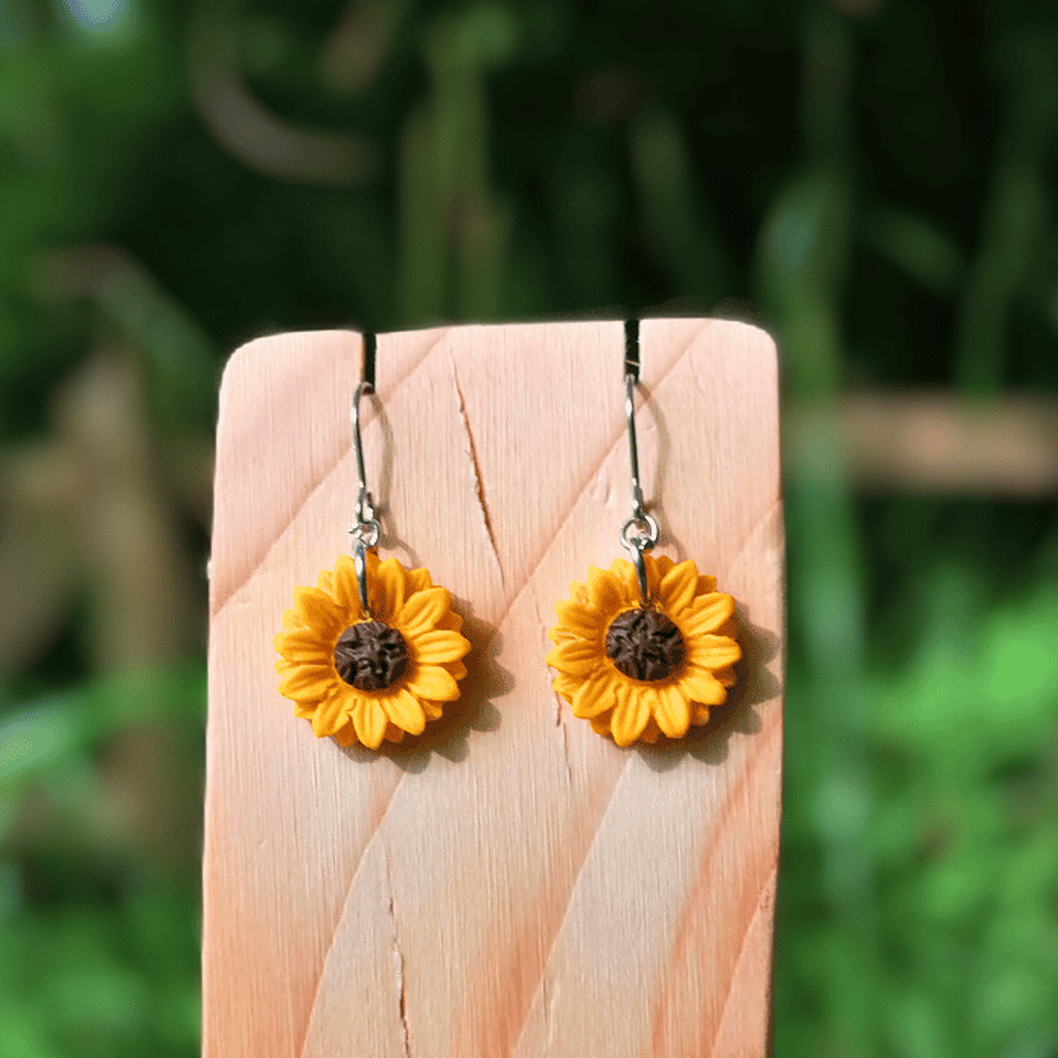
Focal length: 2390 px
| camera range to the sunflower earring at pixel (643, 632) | 9.6 in. |
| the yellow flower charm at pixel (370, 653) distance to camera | 9.6 in. |
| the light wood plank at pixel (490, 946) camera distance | 9.8 in. |
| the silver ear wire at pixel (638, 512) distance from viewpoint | 9.8 in. |
